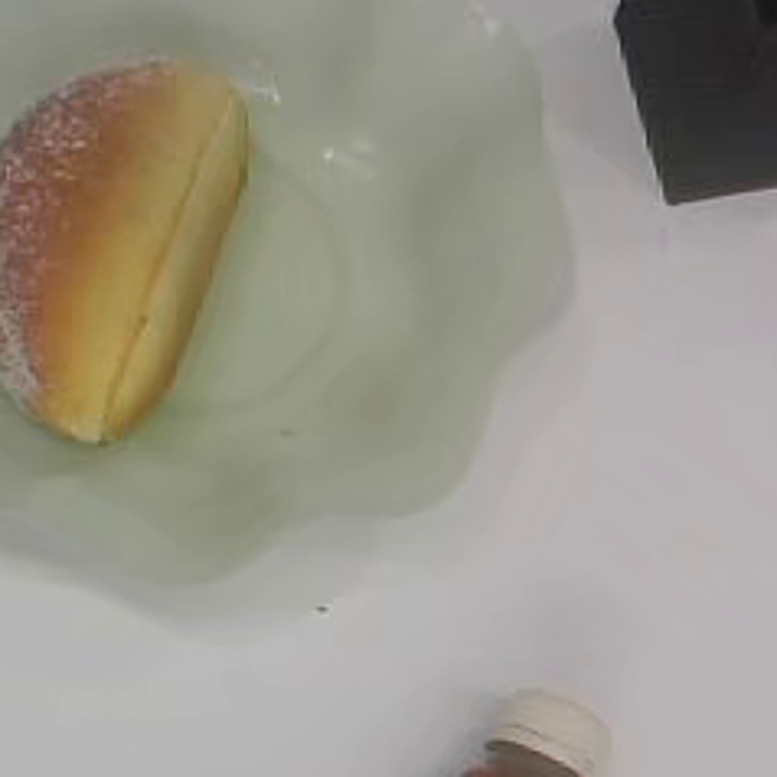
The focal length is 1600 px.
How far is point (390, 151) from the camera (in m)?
0.509
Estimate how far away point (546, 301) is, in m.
0.461
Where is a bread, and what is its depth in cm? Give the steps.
Position in the image: (119, 174)
Endpoints: (31, 417), (159, 60)
Span in pixels = sqrt((159 - 31)^2 + (417 - 60)^2) = 379 px
Actual span: about 10.8 cm
Distance from the camera = focal length * actual span / span in pixels = 1600 * 10.8 / 379 = 45.6 cm
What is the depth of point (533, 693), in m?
0.455
